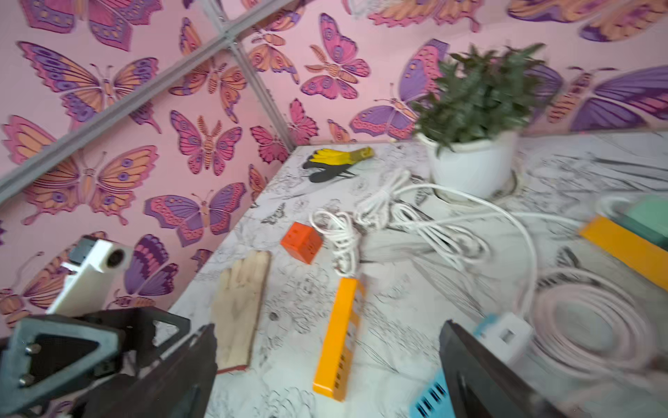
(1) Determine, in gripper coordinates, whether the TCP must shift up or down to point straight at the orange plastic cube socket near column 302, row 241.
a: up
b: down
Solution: b
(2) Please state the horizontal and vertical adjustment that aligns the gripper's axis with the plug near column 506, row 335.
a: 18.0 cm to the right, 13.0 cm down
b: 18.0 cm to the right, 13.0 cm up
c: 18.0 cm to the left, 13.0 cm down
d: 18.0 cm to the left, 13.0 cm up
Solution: a
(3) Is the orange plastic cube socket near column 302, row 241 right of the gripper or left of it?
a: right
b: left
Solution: b
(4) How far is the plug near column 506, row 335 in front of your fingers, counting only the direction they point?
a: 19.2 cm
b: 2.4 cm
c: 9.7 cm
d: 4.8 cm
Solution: c
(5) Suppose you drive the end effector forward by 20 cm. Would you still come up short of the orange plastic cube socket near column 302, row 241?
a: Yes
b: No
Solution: a
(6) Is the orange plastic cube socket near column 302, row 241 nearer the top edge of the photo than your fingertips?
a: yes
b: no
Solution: a
